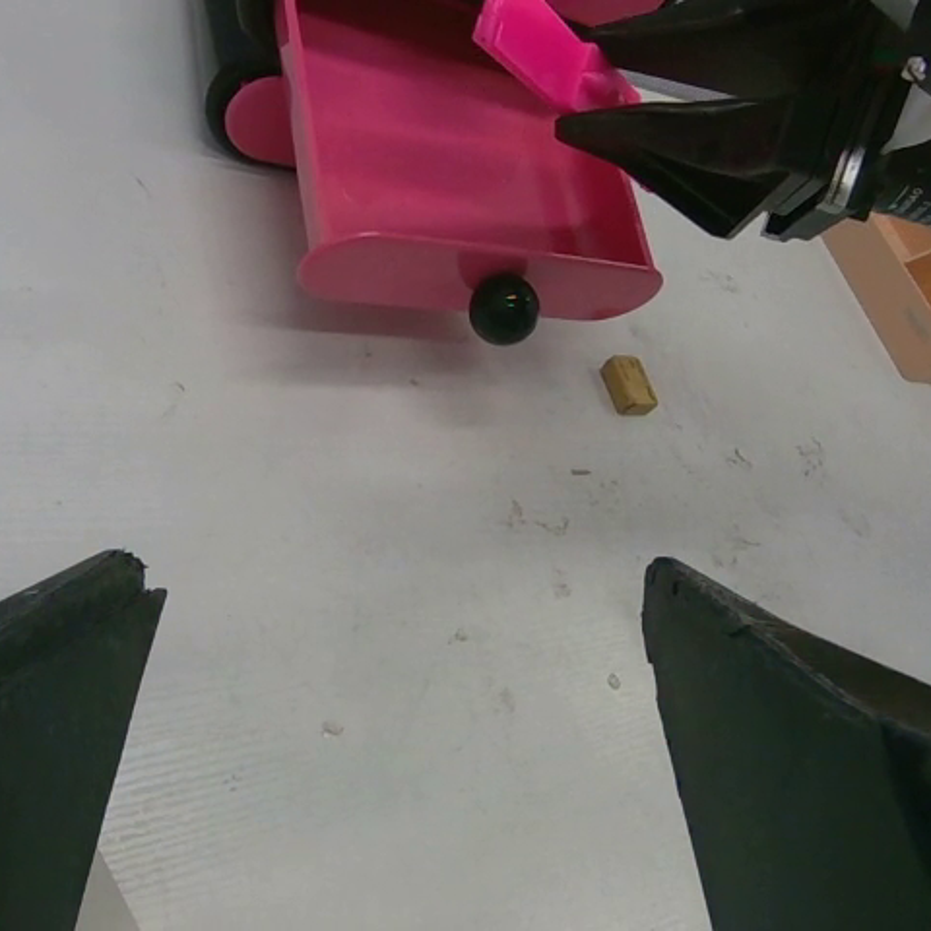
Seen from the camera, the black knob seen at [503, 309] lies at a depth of 353 mm.
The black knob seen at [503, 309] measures 30 mm across.
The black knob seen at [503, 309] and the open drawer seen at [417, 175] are 88 mm apart.
